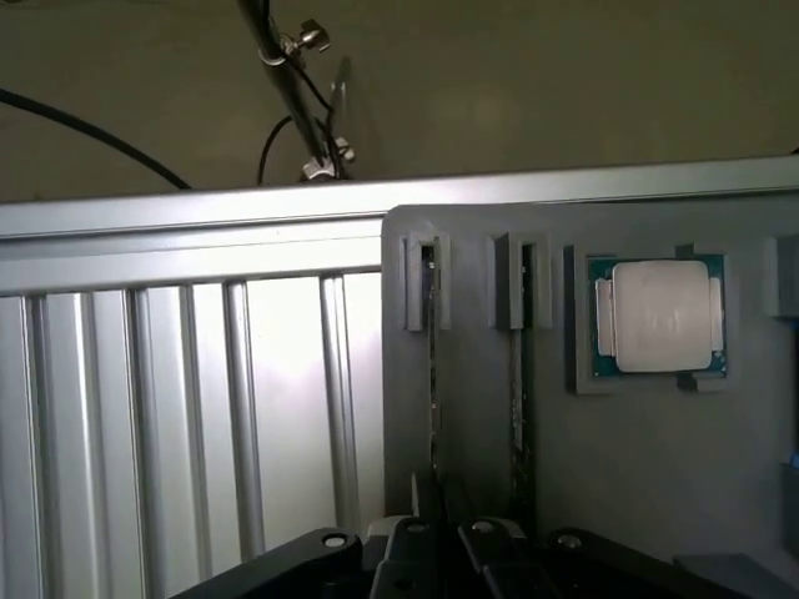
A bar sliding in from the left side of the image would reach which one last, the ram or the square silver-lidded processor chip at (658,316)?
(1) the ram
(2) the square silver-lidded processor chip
2
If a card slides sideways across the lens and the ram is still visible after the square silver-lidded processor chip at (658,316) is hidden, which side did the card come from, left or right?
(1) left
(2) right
2
